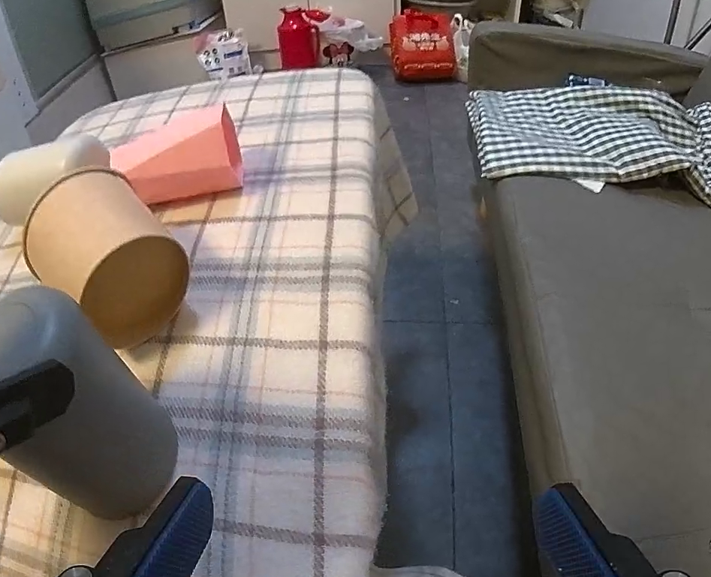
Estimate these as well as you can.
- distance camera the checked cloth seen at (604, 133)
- The depth is 0.704m.
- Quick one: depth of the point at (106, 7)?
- The depth is 1.488m.
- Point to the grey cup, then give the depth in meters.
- (77, 410), 0.140m
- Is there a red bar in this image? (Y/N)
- N.
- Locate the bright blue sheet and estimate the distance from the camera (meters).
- There isn't a bright blue sheet in this view.
